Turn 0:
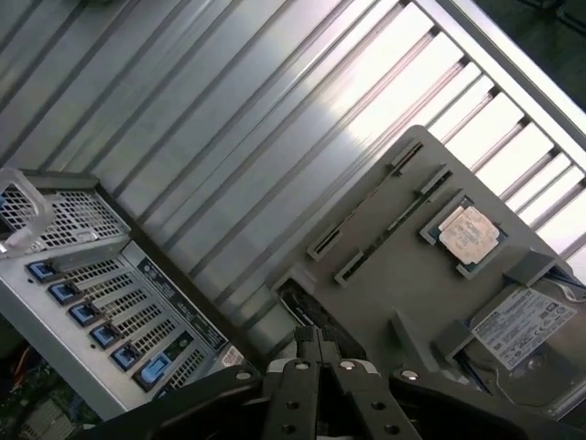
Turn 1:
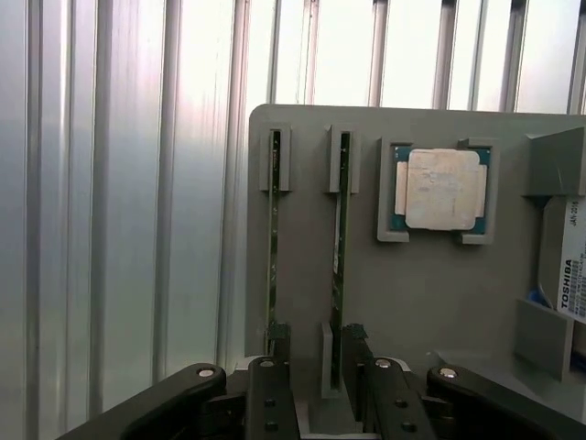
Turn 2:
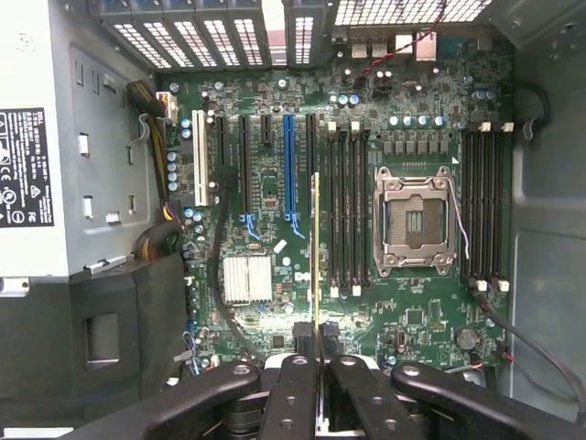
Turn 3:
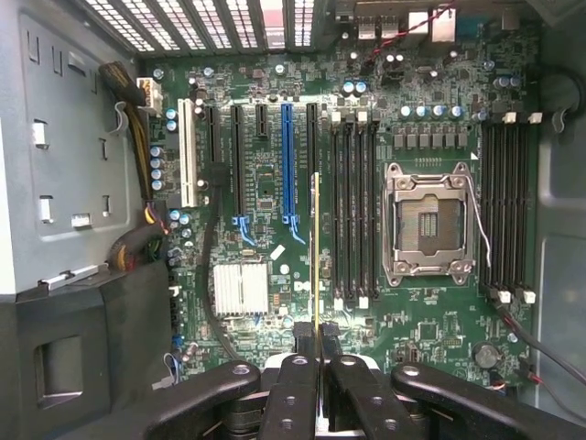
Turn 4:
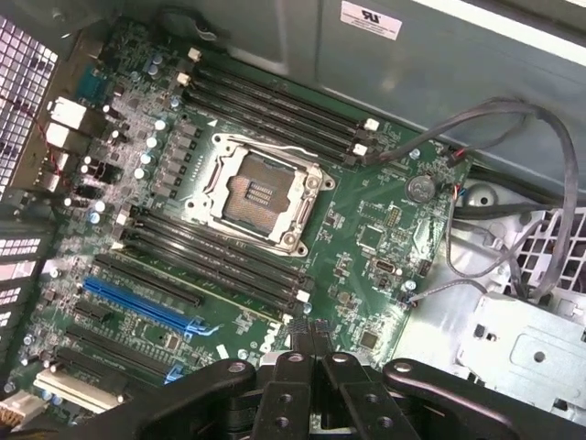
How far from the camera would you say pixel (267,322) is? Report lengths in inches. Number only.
11.1
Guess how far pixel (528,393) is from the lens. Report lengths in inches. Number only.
7.8
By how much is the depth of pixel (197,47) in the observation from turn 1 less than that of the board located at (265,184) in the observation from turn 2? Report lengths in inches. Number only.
5.2
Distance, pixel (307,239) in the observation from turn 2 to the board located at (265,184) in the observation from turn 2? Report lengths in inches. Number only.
2.6
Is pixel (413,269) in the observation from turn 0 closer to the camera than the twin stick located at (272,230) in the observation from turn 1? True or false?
False.
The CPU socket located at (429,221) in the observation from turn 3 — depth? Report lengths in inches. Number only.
11.8
